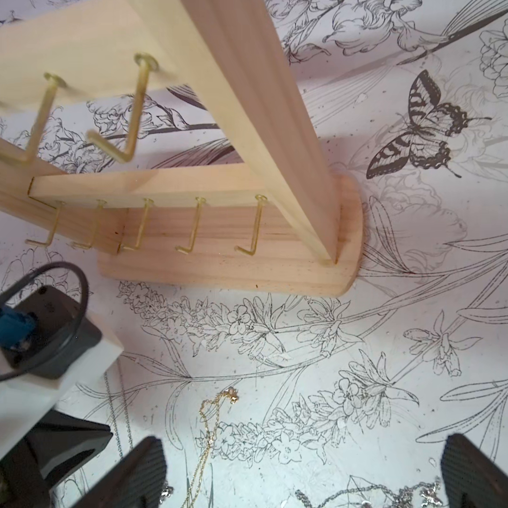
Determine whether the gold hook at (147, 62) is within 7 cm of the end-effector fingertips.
No
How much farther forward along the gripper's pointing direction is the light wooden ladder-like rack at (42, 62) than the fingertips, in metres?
Roughly 0.078 m
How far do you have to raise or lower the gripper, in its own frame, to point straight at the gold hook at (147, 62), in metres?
Up: 0.099 m
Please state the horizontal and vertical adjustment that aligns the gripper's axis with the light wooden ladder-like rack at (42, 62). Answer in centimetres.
Left: 9.9 cm, up: 10.0 cm
